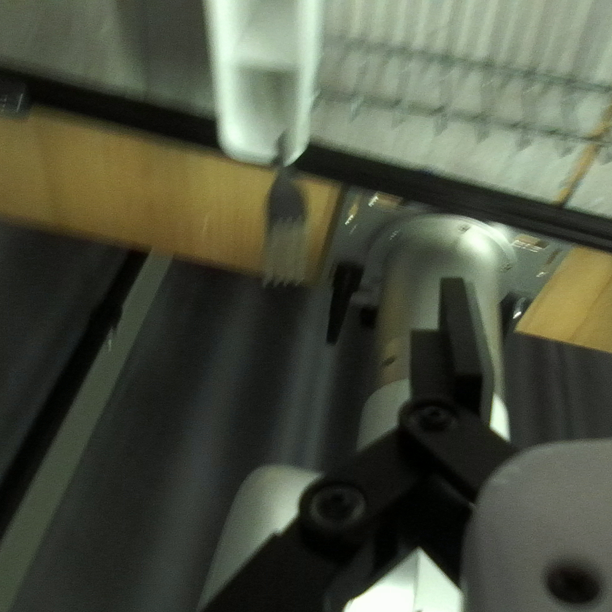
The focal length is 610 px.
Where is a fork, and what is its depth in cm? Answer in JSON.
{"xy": [285, 225], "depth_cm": 50.8}
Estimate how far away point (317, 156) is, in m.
0.45
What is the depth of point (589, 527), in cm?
7.1
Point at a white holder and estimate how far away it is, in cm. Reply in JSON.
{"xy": [262, 81], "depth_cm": 32.5}
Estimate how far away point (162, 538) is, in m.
0.60
